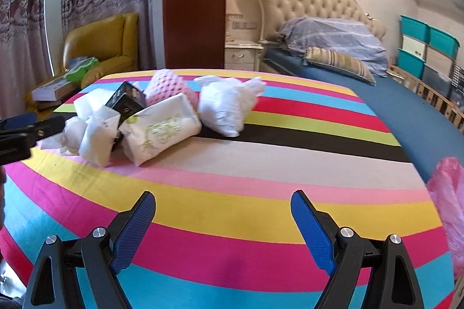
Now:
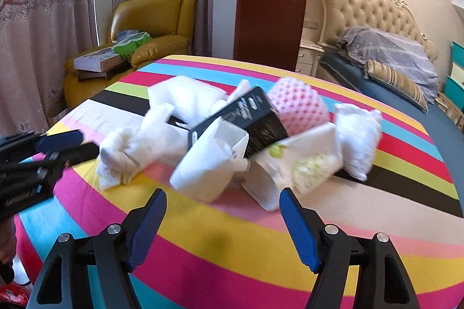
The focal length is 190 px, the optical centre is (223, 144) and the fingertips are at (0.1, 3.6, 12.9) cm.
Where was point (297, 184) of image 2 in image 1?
[150, 141]
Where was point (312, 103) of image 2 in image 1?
[170, 83]
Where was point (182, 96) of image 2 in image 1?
[95, 103]
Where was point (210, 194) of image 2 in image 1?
[102, 158]
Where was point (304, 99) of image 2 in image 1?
[164, 82]
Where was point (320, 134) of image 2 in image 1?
[168, 102]
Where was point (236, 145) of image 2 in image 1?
[108, 119]
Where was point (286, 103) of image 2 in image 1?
[153, 89]
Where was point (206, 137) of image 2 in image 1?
[92, 118]
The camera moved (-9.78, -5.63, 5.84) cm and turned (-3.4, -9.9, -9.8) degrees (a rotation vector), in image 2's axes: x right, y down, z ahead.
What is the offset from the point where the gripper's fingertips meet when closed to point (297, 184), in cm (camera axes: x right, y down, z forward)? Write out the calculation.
In image 1: (150, 141)
Lens distortion: too large to triangulate
Estimated depth ≈ 13.9 cm
Right of the camera ≈ 5.7 cm
Down from the camera ≈ 3.1 cm
Offset = (right, down, depth) - fingertips = (5.7, 3.1, 13.9) - (0.1, 3.6, 12.9) = (5.6, -0.5, 1.0) cm
Would closing now pinch that exact spot? no
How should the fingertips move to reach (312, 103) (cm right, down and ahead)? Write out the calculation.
In image 1: (170, 83)
Lens distortion: too large to triangulate
Estimated depth ≈ 16.9 cm
Right of the camera ≈ 8.7 cm
Down from the camera ≈ -4.1 cm
Offset = (right, down, depth) - fingertips = (8.7, -4.1, 16.9) - (0.1, 3.6, 12.9) = (8.6, -7.7, 4.0) cm
Would closing now pinch that exact spot? no
